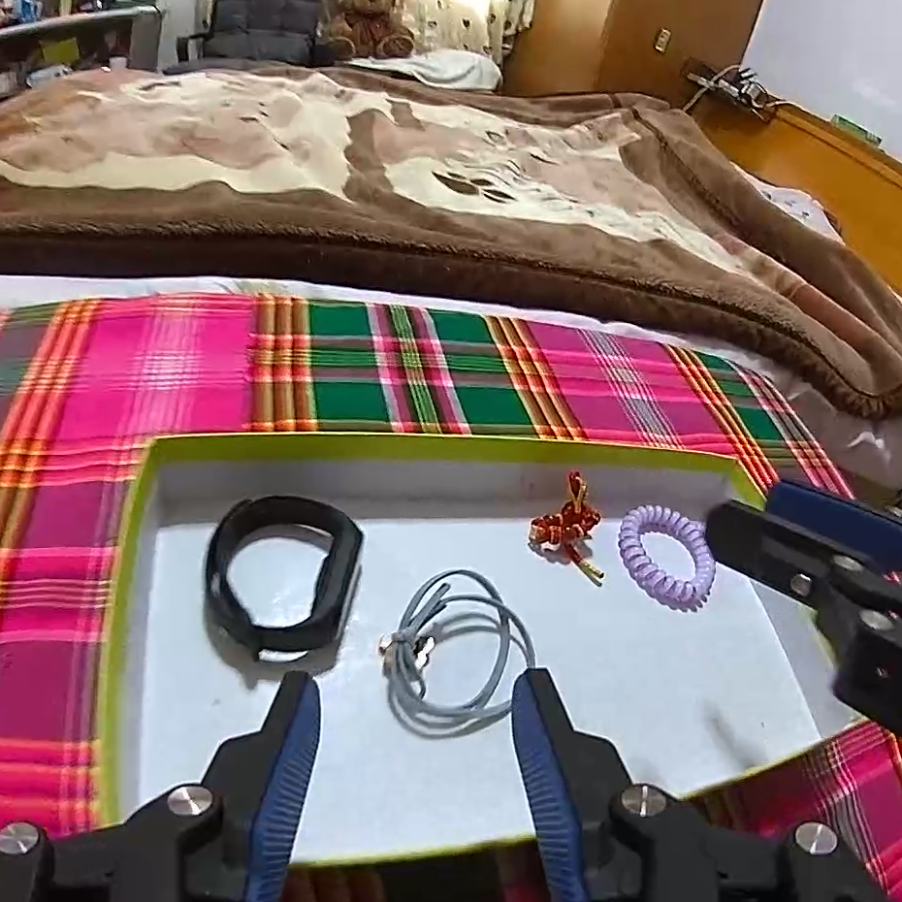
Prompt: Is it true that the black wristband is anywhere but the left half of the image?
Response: No.

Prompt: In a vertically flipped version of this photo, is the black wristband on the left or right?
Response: Left.

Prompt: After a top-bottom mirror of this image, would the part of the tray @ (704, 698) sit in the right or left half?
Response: Right.

